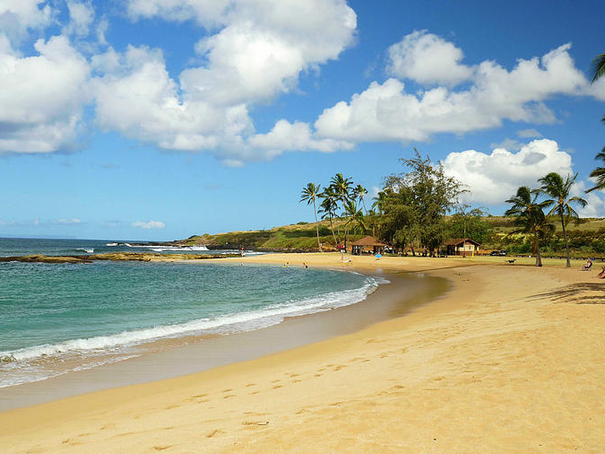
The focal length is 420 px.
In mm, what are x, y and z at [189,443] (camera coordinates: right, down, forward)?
(-1221, 2333, 4493)

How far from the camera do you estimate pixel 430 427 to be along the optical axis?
4.47 metres

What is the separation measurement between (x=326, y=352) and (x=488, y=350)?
143 inches

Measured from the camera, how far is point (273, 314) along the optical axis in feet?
56.2

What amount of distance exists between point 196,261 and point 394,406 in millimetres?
56878

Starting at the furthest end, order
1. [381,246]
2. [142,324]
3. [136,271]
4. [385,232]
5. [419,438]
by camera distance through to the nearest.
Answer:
1. [381,246]
2. [385,232]
3. [136,271]
4. [142,324]
5. [419,438]

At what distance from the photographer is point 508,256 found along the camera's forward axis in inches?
2556

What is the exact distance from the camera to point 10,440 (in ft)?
17.5

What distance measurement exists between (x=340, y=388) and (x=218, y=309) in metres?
12.6

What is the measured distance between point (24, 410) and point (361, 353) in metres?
6.40

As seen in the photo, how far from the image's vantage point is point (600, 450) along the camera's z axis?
386 centimetres

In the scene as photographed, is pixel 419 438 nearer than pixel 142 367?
Yes

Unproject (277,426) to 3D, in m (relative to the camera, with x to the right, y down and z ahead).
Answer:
(-0.29, 2.27, 4.77)

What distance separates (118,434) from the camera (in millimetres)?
5153

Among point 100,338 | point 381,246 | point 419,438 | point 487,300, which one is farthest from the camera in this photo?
point 381,246

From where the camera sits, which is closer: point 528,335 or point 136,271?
point 528,335

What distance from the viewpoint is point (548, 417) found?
462cm

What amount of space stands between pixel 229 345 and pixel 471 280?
23.0 m

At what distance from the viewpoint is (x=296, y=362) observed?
923 cm

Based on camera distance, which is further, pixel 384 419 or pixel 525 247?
pixel 525 247

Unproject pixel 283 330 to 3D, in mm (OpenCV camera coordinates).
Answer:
(-620, 3350, 13581)

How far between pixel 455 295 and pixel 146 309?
1485cm

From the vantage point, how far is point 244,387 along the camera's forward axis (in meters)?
7.23
